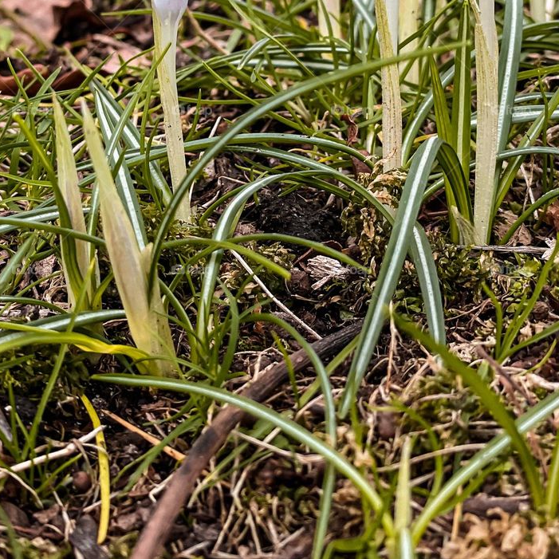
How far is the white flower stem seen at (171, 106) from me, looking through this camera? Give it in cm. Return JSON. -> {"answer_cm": 36.8}
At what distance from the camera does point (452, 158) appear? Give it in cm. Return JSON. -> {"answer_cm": 37.3}
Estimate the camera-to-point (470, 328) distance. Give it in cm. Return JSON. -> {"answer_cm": 37.5}
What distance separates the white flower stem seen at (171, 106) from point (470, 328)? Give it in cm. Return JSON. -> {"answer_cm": 9.5}
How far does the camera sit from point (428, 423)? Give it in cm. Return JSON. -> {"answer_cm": 34.4}
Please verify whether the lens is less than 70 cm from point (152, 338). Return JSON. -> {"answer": true}
